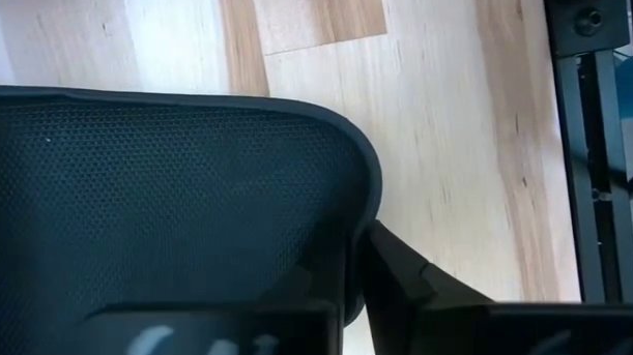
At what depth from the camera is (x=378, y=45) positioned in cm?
9.5

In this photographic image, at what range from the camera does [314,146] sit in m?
0.10

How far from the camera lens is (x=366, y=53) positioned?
9.6 cm

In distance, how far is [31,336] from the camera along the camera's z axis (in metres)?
0.11

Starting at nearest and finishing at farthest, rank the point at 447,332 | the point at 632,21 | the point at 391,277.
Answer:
the point at 447,332, the point at 391,277, the point at 632,21

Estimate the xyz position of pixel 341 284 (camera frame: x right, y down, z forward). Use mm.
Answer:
(5, 21, 67)

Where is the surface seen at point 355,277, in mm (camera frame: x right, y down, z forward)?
(11, 29, 96)

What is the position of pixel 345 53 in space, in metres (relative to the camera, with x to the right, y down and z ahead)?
(0.008, -0.036, 0.096)

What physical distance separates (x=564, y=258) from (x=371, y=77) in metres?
0.08

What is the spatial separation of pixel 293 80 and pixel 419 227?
2.25 inches

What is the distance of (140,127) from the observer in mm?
101

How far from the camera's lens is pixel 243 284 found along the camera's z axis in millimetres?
105

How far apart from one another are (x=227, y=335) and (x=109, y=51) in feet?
0.33

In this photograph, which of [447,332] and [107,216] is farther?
[107,216]

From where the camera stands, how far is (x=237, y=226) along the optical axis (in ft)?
0.34

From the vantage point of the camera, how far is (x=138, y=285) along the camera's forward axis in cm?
10.5

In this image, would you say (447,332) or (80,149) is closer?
(447,332)

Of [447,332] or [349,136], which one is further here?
[349,136]

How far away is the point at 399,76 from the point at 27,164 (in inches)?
4.47

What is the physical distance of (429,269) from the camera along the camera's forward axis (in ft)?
0.23

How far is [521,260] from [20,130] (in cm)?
15.5

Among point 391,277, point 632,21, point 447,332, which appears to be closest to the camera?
point 447,332

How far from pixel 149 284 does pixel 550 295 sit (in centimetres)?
12.3
